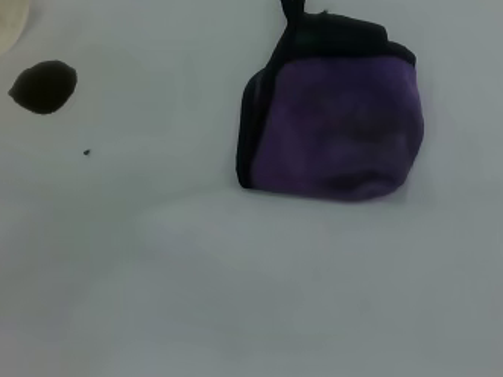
**the rag how wide**
Approximately 11.5 cm.

